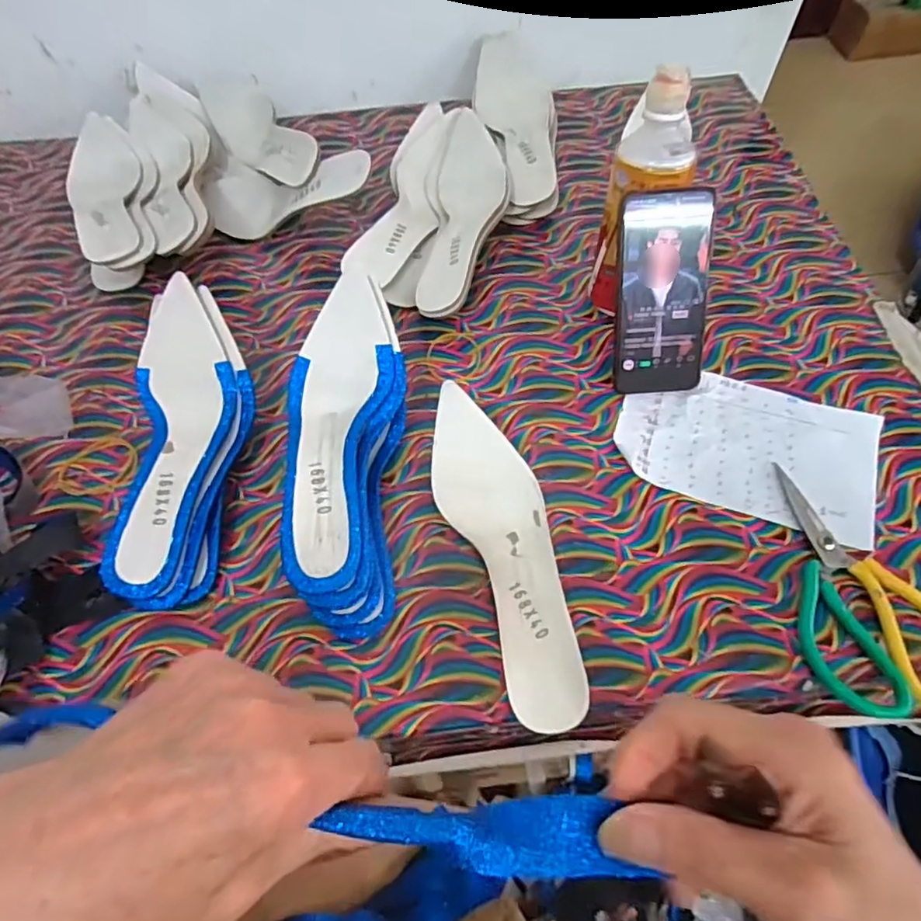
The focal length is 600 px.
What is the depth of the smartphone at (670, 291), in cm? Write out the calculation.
Opposite edges: (668, 190), (659, 392)
True span parallel to the image plane ≈ 16.8 cm
Apparent span = √((668 − 659)² + (392 − 190)²) = 202 px
Distance from the camera = focal length × true span / apparent span = 600 × 16.8 / 202 = 49.9 cm
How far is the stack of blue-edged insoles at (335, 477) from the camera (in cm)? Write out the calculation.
Opposite edges: (356, 270), (337, 635)
True span parallel to the image plane ≈ 28.0 cm
Apparent span = √((356 − 337)² + (635 − 270)²) = 365 px
Distance from the camera = focal length × true span / apparent span = 600 × 28.0 / 365 = 46.0 cm
